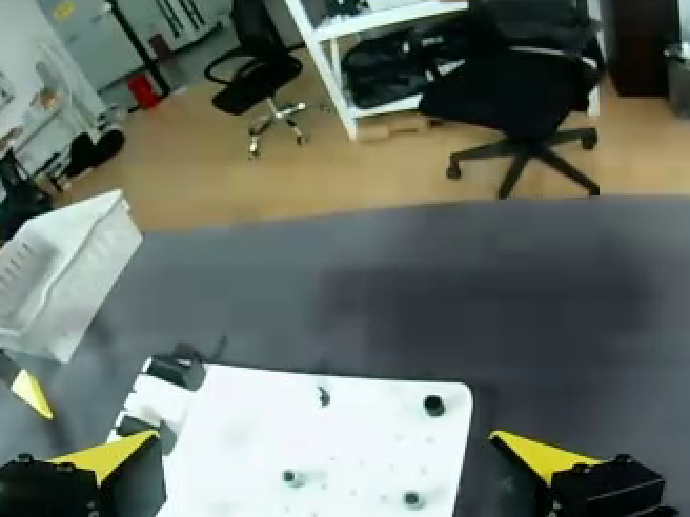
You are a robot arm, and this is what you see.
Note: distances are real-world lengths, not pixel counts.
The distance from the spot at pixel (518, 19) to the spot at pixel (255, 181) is five feet.
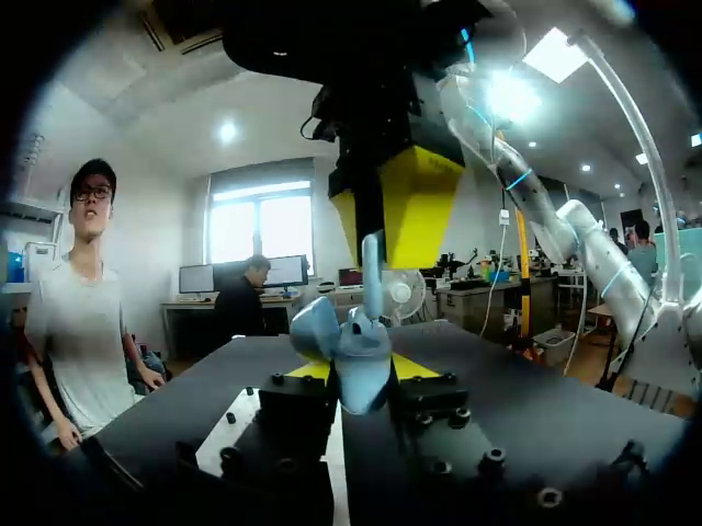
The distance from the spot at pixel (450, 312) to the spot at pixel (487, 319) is one foot.
